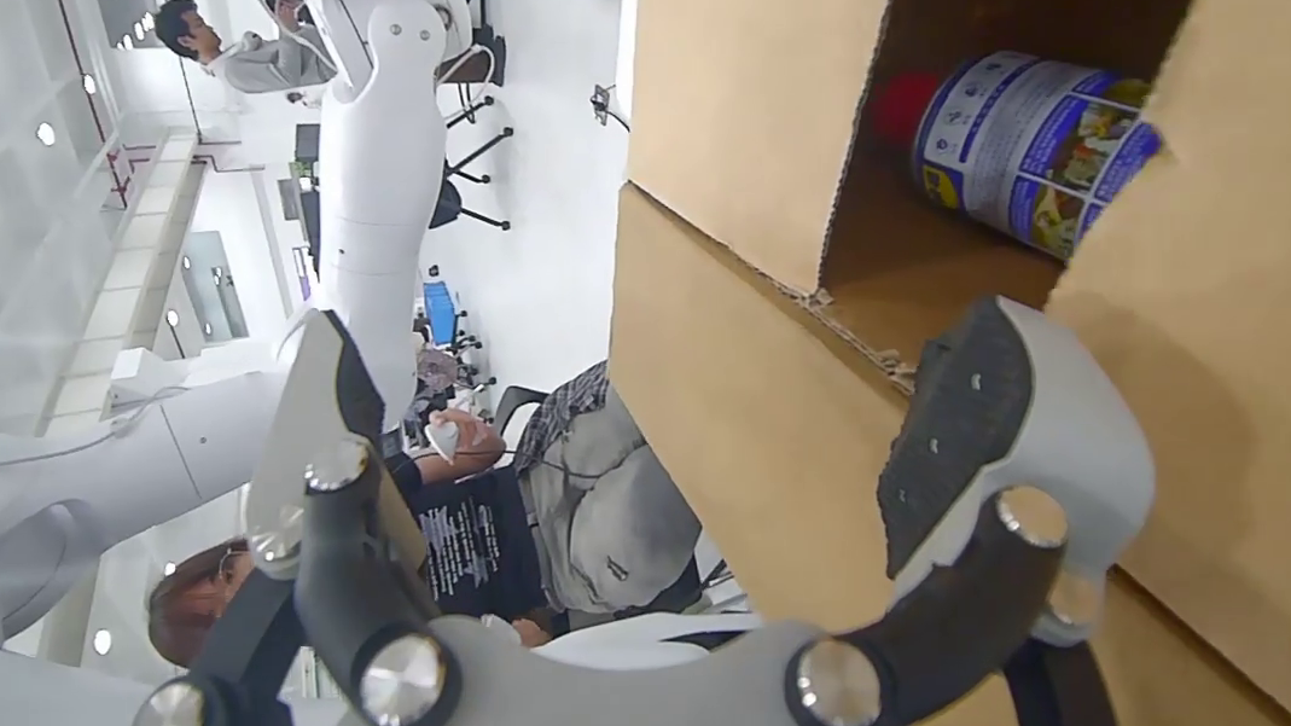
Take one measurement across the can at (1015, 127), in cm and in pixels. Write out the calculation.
Actual size ≈ 6.1 cm
Edge pixels: (975, 219), (1045, 61)
Size in the image = √((1045 - 975)² + (219 - 61)²) = 173 px
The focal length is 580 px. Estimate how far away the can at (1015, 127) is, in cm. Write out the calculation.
Depth = focal length · actual size / size in the image = 580 · 6.1 / 173 = 20.5 cm
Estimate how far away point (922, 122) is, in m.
0.229
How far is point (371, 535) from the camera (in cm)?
7.6
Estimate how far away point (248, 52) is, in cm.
258.0
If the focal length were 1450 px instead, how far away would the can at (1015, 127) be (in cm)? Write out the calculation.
Depth = focal length · actual size / size in the image = 1450 · 6.1 / 173 = 51.1 cm
